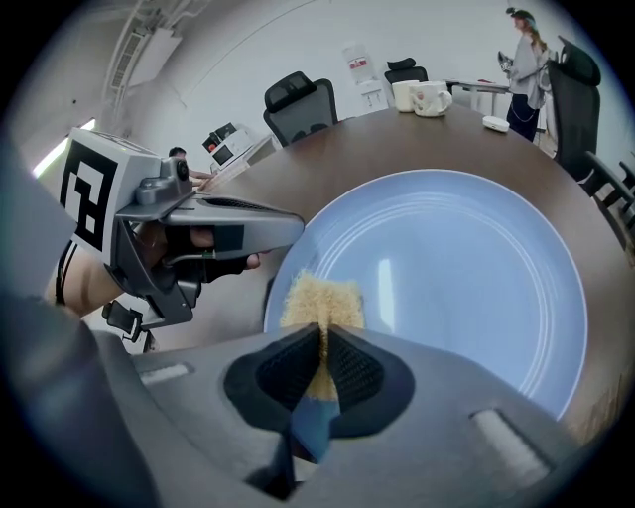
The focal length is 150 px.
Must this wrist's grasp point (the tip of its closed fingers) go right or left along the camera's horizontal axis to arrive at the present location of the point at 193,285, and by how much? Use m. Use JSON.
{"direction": "left", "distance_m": 0.102}

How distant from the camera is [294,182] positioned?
1.040ft

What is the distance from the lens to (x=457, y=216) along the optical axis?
11.4 cm

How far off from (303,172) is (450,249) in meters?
0.325

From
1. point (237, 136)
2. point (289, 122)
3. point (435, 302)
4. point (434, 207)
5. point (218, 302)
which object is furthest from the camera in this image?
point (237, 136)

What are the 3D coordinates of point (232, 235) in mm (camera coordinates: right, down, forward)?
(-60, -9, 94)

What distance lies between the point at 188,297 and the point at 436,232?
9.18 inches

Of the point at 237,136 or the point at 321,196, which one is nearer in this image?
the point at 321,196

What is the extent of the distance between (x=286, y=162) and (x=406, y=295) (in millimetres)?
485

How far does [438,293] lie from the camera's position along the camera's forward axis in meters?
0.097

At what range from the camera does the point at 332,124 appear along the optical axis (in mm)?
870

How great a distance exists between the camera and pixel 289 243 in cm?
13.1

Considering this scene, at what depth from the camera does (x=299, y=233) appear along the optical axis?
5.38 inches

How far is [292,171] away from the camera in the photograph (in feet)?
1.190

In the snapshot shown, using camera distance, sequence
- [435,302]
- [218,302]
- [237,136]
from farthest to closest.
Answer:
[237,136] → [218,302] → [435,302]

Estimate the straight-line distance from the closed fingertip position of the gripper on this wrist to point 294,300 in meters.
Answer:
0.026

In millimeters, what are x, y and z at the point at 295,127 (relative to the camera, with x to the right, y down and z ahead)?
(-187, -906, 933)

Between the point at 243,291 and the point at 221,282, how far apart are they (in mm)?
70

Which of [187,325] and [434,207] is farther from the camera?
[187,325]

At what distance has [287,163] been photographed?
16.63 inches

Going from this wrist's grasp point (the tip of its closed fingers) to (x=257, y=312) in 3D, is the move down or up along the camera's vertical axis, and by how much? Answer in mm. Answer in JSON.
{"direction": "down", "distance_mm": 22}

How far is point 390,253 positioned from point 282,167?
425mm

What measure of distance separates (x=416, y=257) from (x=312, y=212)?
6.09 inches

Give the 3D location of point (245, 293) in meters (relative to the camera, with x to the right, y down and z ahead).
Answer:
(-0.103, 0.060, 0.192)

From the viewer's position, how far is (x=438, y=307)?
0.092 meters

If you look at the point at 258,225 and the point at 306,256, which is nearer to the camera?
the point at 258,225

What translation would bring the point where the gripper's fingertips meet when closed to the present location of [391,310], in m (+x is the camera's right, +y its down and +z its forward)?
(0.062, -0.006, 0.000)
